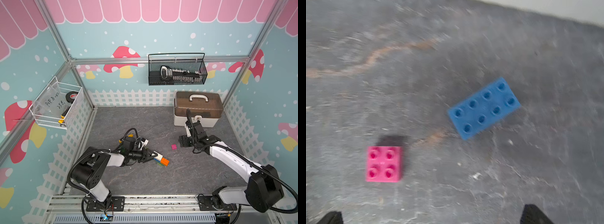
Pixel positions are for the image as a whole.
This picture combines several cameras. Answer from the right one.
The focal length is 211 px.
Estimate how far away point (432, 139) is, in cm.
22.4
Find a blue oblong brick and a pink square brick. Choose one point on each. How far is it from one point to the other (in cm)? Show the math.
Blue oblong brick: pixel (484, 108), depth ≈ 20.5 cm
Pink square brick: pixel (384, 163), depth ≈ 20.4 cm
Difference in the image plane ≈ 10.9 cm
Depth difference = 20.5 − 20.4 = 0.1 cm
Straight-line distance = √(difference in the image plane² + depth difference²) = √(10.9² + 0.1²) = 10.9 cm
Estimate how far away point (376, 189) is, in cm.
22.0
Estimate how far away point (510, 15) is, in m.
0.241
